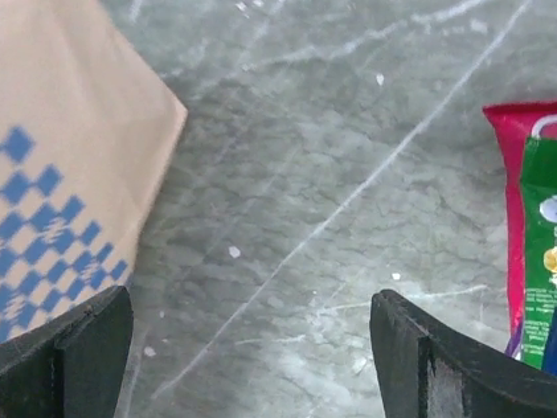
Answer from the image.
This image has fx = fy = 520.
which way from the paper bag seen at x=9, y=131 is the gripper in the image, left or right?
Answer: right
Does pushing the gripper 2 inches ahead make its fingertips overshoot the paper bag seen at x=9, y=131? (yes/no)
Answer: No.
